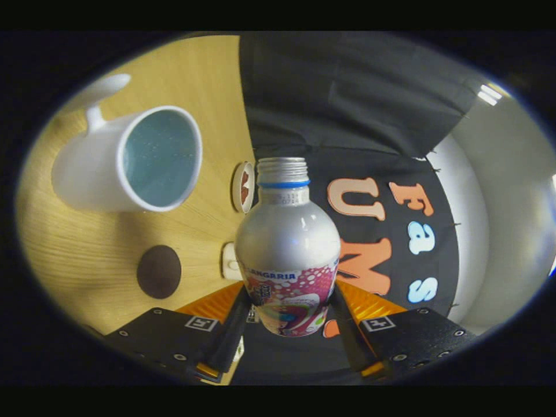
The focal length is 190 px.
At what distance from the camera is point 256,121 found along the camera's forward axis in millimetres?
760

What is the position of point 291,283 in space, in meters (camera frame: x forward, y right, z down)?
(0.096, 0.007, 0.047)

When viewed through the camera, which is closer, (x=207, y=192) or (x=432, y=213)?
(x=207, y=192)

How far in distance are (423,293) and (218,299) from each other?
1068mm

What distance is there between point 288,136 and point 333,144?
9.52 inches

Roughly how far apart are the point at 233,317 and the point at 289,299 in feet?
0.117

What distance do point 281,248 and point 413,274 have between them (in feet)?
3.273

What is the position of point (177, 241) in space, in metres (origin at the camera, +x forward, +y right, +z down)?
(0.297, -0.178, 0.065)

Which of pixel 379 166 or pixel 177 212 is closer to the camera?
pixel 177 212

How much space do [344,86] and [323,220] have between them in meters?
0.791

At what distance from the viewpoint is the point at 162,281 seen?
23.7 cm

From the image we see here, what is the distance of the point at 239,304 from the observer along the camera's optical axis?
0.345 ft

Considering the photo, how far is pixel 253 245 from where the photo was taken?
9.8 centimetres

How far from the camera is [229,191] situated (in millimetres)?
559

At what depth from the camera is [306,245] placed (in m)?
0.093

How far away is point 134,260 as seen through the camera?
18.3 centimetres

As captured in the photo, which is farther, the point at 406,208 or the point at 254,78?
the point at 406,208

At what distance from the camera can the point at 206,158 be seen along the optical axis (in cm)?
38.9

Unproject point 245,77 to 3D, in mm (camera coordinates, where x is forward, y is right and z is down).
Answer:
(552, -131, -577)

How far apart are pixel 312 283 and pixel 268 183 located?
0.068 meters

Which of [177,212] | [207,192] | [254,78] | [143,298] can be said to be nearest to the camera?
[143,298]

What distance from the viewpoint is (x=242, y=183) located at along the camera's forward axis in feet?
2.039

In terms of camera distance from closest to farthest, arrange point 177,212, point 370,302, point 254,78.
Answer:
point 370,302 < point 177,212 < point 254,78
